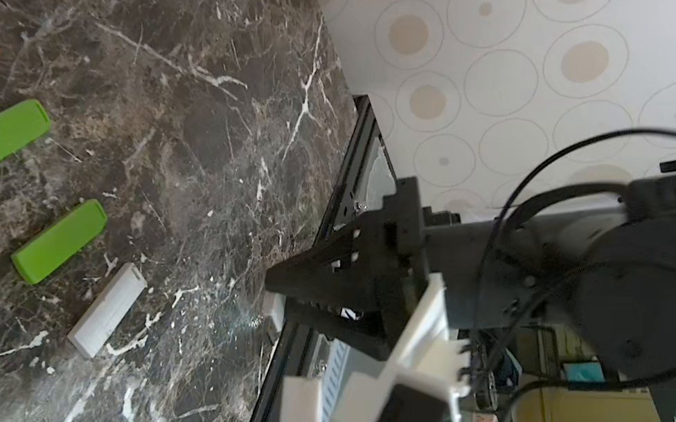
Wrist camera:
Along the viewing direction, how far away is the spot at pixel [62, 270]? 248 mm.
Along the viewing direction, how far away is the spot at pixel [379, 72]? 765 mm.
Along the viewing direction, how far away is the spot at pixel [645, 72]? 689 mm.
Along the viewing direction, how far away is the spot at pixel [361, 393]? 215 mm.
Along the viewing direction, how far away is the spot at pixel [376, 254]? 257 mm.
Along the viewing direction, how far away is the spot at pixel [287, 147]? 512 mm.
